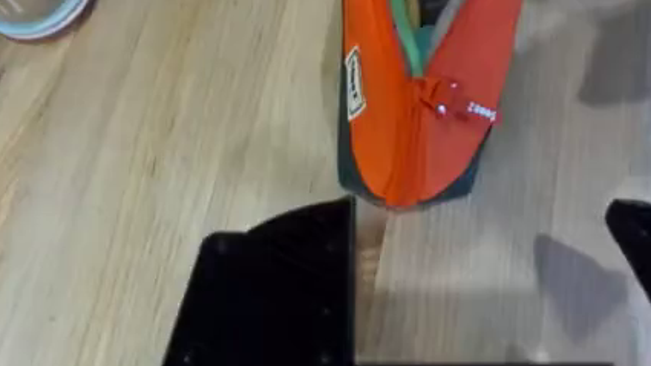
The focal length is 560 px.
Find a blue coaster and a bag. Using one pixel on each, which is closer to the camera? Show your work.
Blue coaster: at (26, 31), depth ≈ 35.7 cm
Bag: at (417, 115), depth ≈ 24.7 cm
Compare the depths: 24.7 < 35.7
Answer: bag
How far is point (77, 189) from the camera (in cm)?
34.0
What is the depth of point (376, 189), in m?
0.29
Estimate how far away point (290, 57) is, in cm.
35.5
